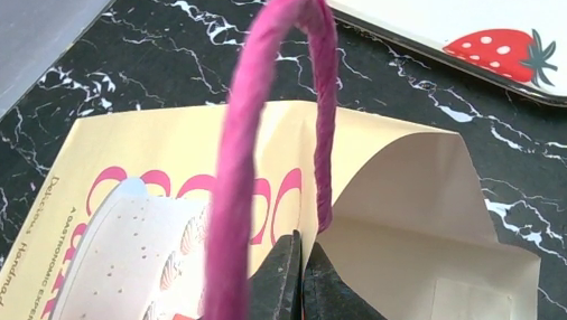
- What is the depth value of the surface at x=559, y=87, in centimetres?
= 35.5
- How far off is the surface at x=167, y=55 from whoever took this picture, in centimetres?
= 47.3
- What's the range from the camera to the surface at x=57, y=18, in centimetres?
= 50.9
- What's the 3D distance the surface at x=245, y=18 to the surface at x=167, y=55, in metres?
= 0.082
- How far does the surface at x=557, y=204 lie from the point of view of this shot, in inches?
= 12.8
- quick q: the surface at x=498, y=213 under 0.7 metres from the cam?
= Yes.
